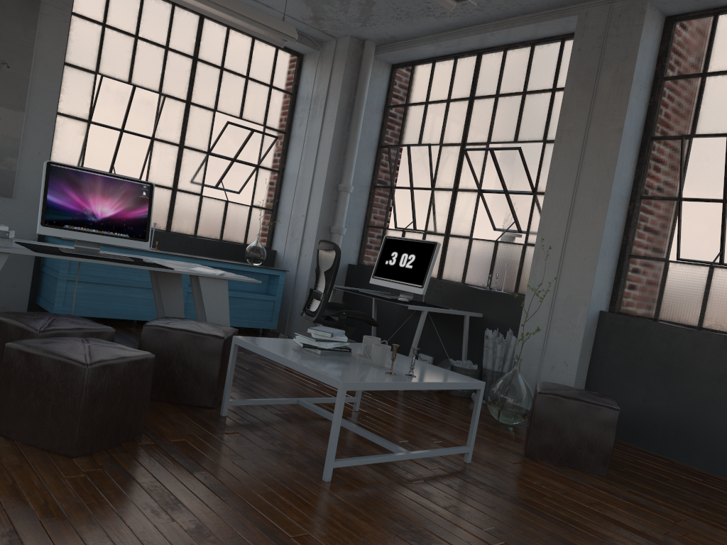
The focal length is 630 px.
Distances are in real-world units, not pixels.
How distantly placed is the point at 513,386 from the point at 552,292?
3.14ft

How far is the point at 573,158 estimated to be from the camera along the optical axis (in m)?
4.88

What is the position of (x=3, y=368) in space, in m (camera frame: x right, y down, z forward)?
(-1.50, 0.33, 2.61)

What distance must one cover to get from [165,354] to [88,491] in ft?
4.31

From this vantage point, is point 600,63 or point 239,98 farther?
point 239,98

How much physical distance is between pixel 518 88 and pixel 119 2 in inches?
150

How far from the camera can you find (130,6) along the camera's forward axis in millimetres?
5962

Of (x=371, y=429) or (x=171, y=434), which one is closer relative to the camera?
(x=171, y=434)

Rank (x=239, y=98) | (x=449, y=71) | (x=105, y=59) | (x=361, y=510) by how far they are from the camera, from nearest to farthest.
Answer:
(x=361, y=510) → (x=105, y=59) → (x=449, y=71) → (x=239, y=98)

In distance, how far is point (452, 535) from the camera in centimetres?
241

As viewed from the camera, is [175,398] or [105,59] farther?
[105,59]

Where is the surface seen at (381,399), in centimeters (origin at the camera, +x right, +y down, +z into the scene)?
(13, 79, 454)

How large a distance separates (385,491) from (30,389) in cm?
153

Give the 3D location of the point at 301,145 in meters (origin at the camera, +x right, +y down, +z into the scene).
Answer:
(-0.70, -1.63, 7.08)

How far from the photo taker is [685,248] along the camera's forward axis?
15.2 feet

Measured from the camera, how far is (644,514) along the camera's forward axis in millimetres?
3041

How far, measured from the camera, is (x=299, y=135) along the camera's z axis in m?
7.13

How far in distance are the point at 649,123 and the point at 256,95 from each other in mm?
4094

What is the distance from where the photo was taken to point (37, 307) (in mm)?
5692

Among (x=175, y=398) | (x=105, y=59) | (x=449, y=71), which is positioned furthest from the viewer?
(x=449, y=71)

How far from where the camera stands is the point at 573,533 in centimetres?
264

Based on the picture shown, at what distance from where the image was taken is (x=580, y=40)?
493 cm

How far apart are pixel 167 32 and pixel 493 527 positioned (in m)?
5.65
